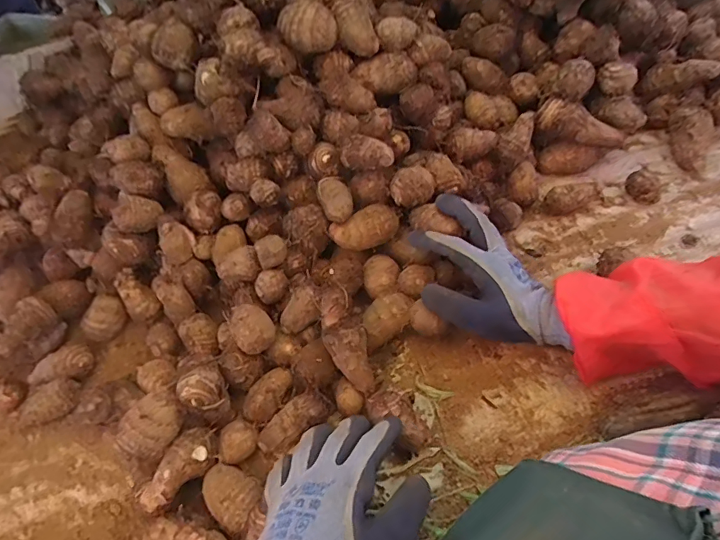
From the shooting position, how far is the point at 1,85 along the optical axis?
0.726 m

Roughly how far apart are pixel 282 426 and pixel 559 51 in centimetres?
54.0

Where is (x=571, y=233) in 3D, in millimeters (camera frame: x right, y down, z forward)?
(247, -43, 543)

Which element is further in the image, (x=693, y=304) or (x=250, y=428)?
(x=250, y=428)

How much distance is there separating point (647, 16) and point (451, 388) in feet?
1.680

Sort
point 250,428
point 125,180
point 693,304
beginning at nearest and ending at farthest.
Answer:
point 693,304 < point 250,428 < point 125,180

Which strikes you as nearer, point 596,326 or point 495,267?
point 596,326

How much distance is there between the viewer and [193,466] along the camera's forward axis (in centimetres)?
39.2

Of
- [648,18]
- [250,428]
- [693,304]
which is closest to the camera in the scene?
[693,304]

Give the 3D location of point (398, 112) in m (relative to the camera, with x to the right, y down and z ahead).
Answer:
(0.043, -0.178, 0.524)

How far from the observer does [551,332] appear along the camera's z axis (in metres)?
0.418

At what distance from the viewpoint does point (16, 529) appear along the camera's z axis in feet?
1.397

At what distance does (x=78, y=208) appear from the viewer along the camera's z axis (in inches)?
19.70

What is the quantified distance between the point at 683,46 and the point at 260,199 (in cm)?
60.3

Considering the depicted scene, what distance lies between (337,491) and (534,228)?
0.379 metres

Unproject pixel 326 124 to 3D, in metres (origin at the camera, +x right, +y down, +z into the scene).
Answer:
(-0.036, -0.154, 0.494)

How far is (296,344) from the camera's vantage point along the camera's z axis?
0.454m

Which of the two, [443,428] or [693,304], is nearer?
[693,304]

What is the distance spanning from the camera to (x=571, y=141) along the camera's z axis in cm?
54.6

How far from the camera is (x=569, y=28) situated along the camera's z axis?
1.924 feet

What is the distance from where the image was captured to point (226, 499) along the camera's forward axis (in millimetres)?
382

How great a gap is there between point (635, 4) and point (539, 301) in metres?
0.431

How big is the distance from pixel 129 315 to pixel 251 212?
0.177m
